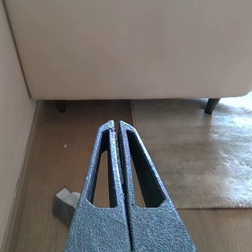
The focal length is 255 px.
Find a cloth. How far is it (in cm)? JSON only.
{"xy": [65, 202], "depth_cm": 83.0}
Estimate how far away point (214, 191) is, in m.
0.86
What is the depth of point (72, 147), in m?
1.01
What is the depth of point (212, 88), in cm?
93.0
